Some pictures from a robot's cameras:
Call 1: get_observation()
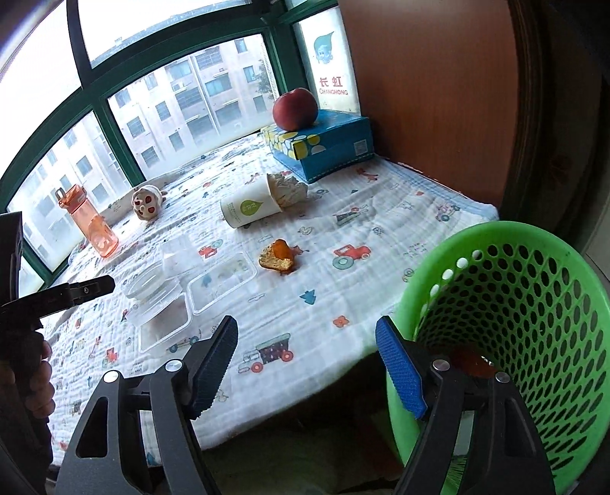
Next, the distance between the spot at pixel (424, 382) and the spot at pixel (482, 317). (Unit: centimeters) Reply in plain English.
28.2 centimeters
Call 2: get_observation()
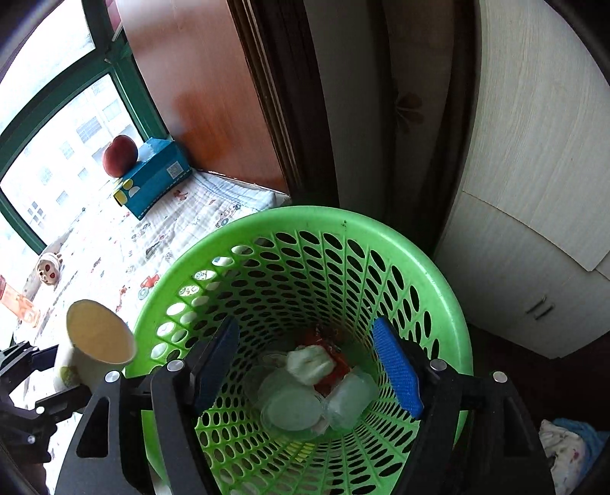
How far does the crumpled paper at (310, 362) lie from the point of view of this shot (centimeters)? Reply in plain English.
Approximately 28.4 centimeters.
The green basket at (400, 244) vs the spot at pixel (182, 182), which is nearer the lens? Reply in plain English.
Pretty sure it's the green basket at (400, 244).
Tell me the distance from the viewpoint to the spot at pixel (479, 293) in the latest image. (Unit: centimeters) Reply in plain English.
Maybe 50.8 centimeters.
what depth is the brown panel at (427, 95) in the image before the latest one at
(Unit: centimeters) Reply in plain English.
The camera is 24.1 centimeters from the brown panel at (427, 95) in the image before the latest one.
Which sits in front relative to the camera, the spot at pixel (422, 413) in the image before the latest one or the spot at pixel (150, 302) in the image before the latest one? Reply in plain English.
Looks like the spot at pixel (422, 413) in the image before the latest one.
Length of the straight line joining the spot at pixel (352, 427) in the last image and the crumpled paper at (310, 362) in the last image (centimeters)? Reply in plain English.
approx 12.1 centimeters
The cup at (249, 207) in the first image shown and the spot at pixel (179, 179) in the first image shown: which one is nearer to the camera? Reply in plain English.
I'd say the cup at (249, 207) in the first image shown.
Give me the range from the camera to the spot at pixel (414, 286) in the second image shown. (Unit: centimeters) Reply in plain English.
It's 16.5 centimeters away.
